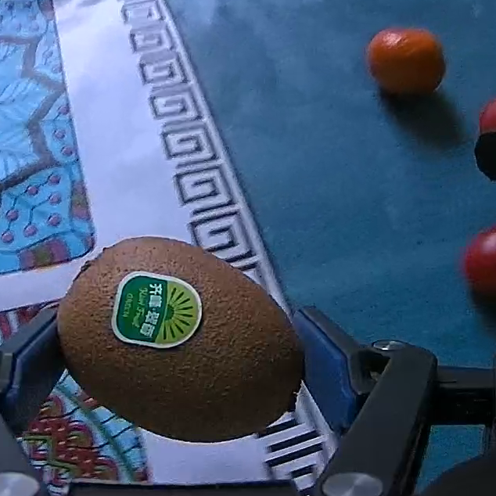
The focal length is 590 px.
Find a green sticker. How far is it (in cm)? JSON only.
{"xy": [156, 310], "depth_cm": 12.4}
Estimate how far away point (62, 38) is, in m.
0.307
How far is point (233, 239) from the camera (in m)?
0.231
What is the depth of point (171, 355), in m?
0.120
